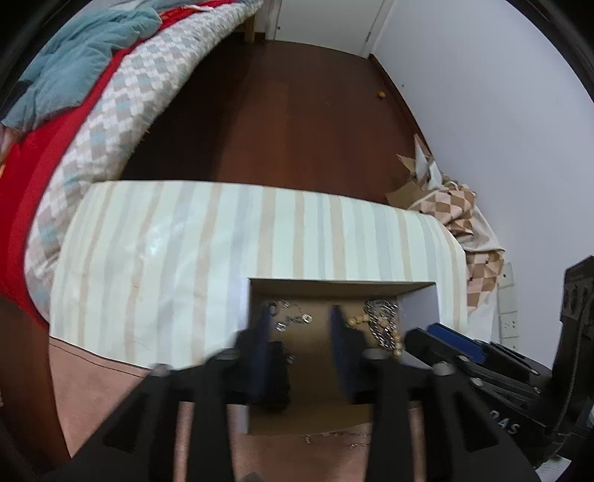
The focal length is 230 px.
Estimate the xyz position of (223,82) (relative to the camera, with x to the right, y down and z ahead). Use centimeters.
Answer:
(-42.8, -96.2, 97.7)

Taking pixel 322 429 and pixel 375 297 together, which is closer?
pixel 322 429

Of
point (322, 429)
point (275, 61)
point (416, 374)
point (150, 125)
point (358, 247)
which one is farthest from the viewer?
point (275, 61)

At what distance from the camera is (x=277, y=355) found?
0.161 meters

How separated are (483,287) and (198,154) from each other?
1.128m

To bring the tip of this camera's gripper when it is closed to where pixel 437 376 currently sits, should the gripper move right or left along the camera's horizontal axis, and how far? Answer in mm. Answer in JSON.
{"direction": "right", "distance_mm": 49}

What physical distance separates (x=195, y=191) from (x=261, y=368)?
235 mm

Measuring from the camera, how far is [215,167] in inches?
30.52

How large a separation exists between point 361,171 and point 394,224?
70.8 centimetres

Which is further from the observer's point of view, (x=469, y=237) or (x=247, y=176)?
(x=247, y=176)

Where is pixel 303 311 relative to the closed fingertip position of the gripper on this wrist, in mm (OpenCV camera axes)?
(5, 27, 98)

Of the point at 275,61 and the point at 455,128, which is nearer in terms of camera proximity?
the point at 455,128

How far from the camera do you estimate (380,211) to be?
0.290 metres

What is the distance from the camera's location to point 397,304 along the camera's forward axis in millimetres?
246

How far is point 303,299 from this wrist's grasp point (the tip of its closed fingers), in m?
0.102

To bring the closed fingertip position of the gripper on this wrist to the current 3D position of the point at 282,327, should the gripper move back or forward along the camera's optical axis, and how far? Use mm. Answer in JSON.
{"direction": "forward", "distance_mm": 88}

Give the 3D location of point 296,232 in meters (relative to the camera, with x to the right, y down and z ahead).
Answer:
(-0.003, -0.022, 0.257)

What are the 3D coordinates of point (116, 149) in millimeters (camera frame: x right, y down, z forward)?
(-313, -174, 266)

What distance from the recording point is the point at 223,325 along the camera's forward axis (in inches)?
8.24

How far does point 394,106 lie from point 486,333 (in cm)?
140.7

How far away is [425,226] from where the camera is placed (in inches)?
11.61

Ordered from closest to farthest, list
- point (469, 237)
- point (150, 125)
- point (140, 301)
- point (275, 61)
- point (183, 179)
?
point (140, 301), point (150, 125), point (469, 237), point (183, 179), point (275, 61)

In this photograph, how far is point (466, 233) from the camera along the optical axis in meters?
0.557

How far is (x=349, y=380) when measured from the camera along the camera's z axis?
7.3cm

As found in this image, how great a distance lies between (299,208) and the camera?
10.55 inches

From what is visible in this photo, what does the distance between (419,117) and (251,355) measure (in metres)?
1.445

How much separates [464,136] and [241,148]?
979 mm
